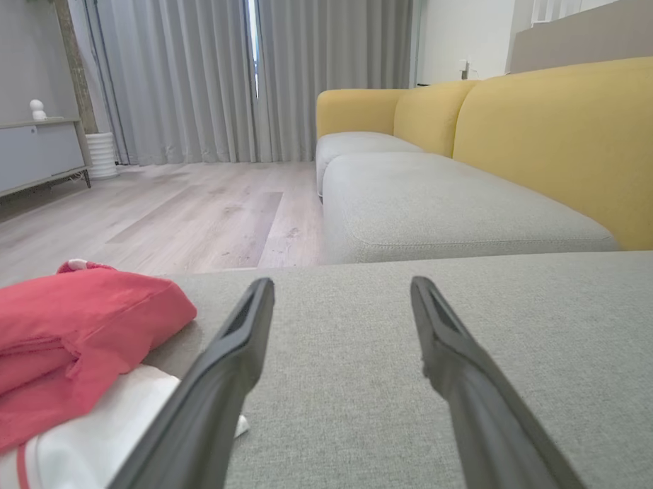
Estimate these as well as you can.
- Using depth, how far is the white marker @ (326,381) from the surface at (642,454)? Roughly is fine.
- There isn't a white marker in this view.
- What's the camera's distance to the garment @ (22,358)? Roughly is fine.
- Maybe 20 cm.
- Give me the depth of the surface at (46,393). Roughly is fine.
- 20 cm, roughly.
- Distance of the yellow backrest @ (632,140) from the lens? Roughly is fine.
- Approximately 67 cm.
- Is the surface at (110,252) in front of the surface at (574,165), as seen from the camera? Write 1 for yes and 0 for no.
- 0
